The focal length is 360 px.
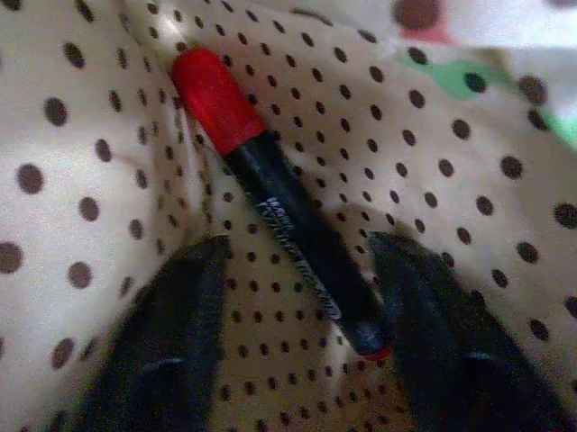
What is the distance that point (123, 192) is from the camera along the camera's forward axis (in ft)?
0.234

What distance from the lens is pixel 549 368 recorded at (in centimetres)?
7.0

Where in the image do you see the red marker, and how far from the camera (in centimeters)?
(270, 193), 10.9 centimeters

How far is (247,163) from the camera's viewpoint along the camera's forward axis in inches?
4.30

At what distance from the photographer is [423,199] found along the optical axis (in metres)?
0.092

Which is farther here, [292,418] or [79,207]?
[292,418]

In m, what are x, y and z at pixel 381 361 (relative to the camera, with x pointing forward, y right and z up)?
(0.126, 0.035, -0.052)

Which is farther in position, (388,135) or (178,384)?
(388,135)

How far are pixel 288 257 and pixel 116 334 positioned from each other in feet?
0.223

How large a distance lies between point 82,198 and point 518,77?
0.255 feet

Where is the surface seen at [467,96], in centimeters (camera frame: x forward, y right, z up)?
(7.1, 3.7, 2.4)

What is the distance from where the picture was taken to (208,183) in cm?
11.9

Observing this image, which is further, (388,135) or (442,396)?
(388,135)

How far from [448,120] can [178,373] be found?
0.244ft

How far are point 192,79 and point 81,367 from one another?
80mm

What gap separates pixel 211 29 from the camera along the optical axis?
4.16 inches

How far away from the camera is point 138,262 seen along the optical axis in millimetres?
73

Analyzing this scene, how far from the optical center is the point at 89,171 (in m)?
0.065
